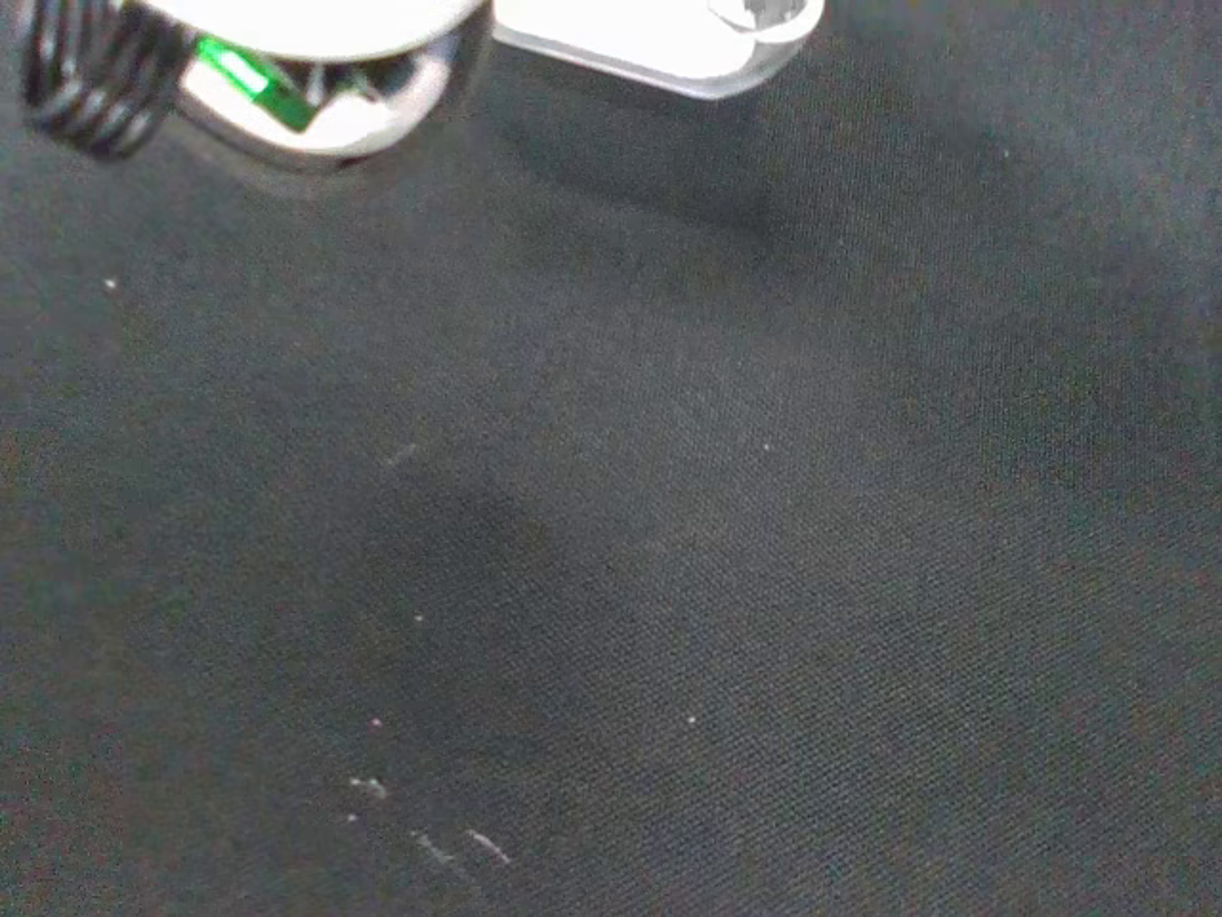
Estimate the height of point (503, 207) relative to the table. 0 mm
